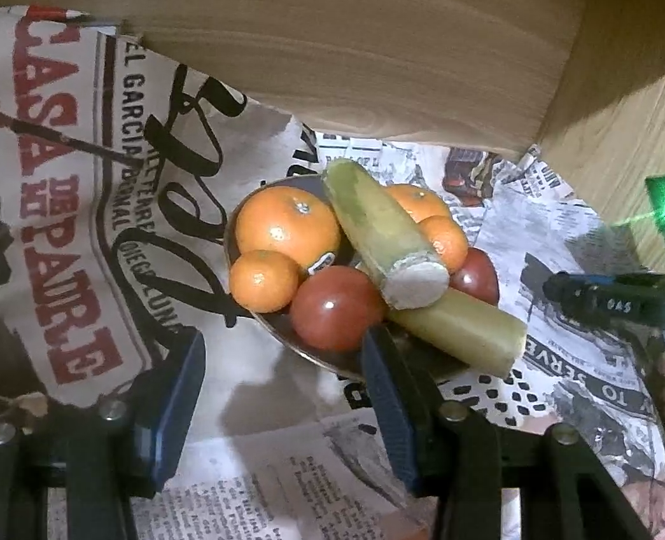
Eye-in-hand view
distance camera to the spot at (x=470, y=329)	19.6 centimetres
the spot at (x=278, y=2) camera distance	26.4 centimetres
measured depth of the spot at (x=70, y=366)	16.0 centimetres
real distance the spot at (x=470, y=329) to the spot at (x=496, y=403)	6.2 centimetres
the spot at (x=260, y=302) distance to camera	18.5 centimetres
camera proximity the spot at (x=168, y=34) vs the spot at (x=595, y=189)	The spot at (x=168, y=34)
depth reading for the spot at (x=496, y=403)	21.6 centimetres
